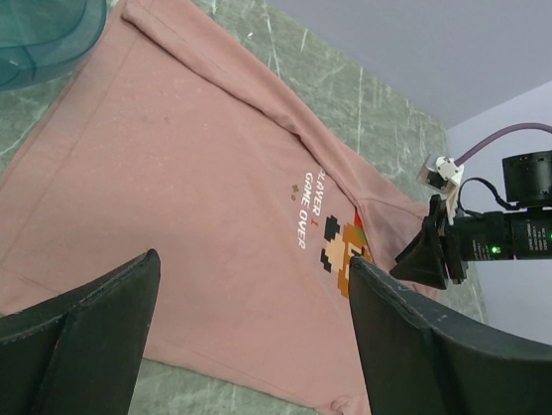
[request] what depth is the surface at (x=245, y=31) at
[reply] I'd say 53.4 cm.
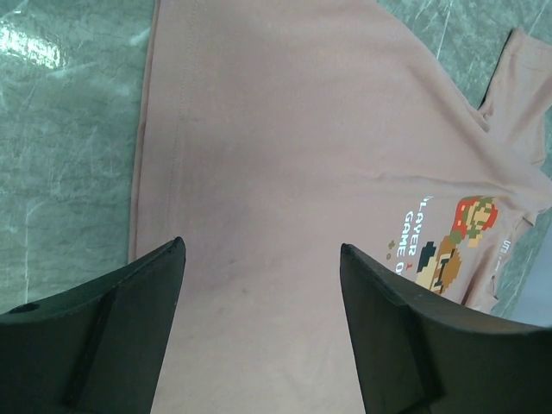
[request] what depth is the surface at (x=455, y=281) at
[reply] I'd say 49.7 cm.
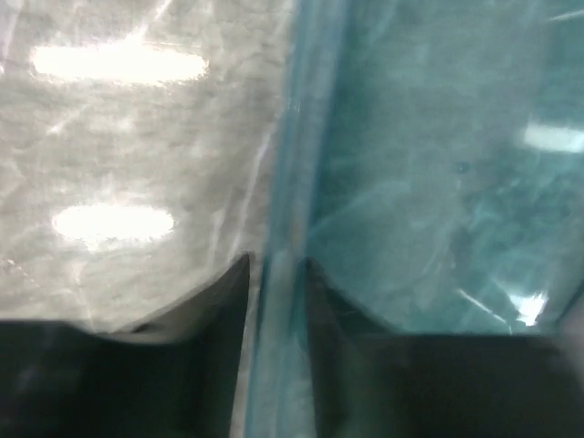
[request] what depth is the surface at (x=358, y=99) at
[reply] I'd say 19.3 cm.
